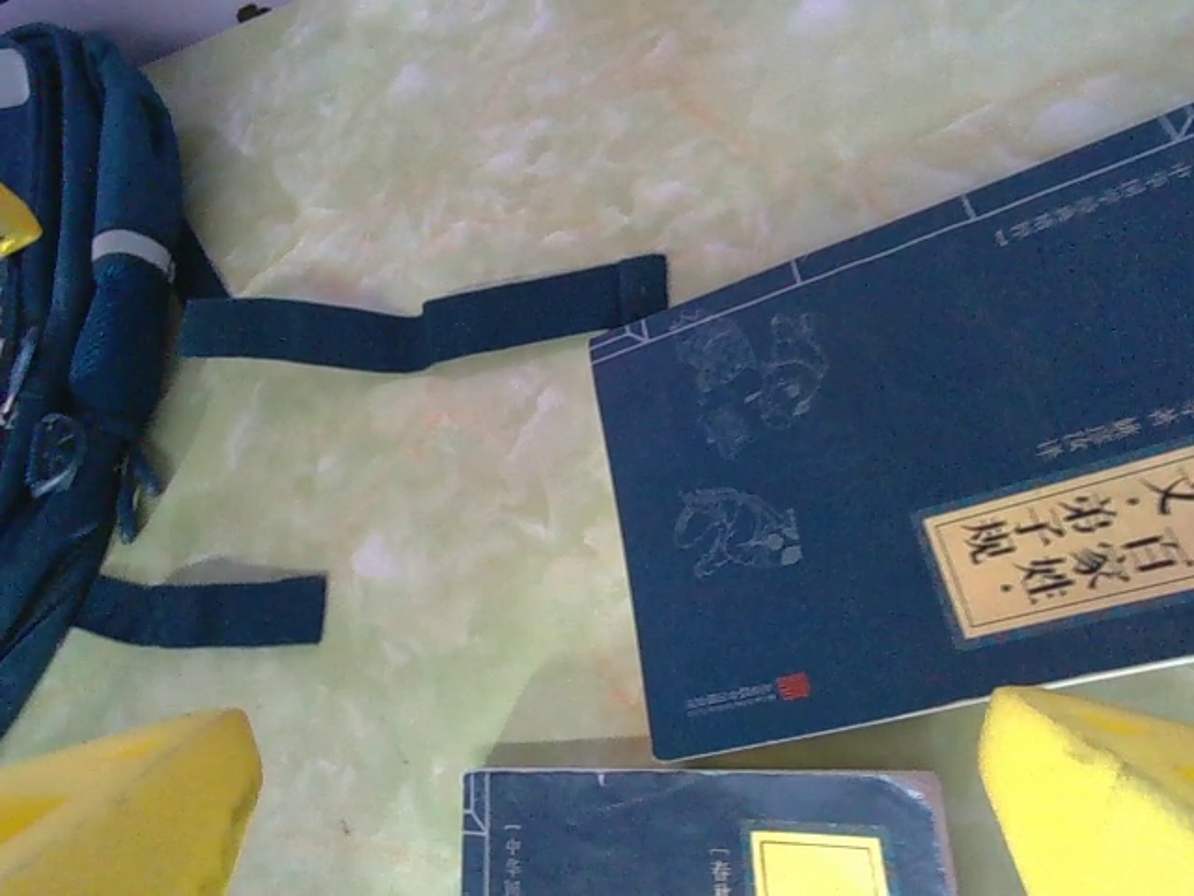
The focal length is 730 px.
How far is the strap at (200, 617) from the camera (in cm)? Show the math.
Real span ~ 2.4 cm
Opposite edges: (200, 585), (200, 646)
Apparent span = 646 - 585 = 61 px
Distance from the camera = focal length * real span / apparent span = 730 * 2.4 / 61 = 28.7 cm
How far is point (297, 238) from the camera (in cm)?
33.1
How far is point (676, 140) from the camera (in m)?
0.259
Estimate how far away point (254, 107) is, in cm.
37.7
